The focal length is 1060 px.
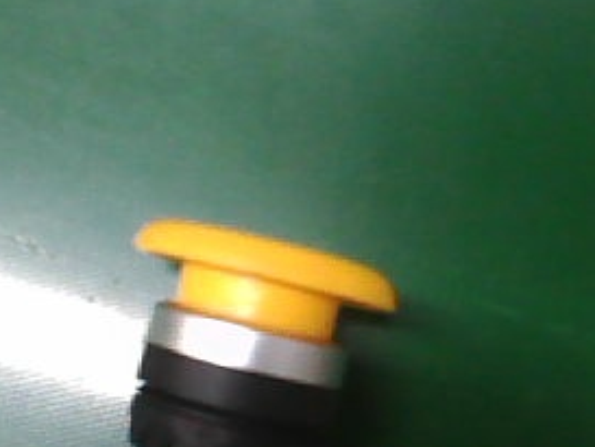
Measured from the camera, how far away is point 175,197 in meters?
0.170

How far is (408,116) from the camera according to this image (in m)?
0.175

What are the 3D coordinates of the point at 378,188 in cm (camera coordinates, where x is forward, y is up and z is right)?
(17.3, 0.6, 1.3)

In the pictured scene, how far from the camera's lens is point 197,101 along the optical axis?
0.571ft

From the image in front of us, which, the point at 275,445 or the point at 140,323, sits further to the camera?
the point at 140,323

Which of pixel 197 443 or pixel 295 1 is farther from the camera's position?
pixel 295 1

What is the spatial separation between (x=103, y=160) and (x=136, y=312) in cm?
2.5

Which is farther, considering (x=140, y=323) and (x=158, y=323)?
(x=140, y=323)

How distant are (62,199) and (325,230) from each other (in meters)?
0.043

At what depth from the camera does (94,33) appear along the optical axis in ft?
0.575

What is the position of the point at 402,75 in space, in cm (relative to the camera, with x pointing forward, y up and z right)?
(17.6, 2.4, 1.7)

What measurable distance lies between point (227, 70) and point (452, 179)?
0.040 meters

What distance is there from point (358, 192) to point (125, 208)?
37 mm

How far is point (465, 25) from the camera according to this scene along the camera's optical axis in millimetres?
177

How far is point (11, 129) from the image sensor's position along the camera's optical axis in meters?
0.172

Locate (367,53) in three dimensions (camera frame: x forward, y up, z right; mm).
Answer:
(176, 28, 11)

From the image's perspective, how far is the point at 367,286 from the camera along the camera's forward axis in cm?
14.4

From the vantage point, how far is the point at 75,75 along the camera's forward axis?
174 mm

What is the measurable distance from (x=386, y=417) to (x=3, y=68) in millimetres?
83

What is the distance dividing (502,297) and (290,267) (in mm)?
47

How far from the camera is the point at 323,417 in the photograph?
0.135 m
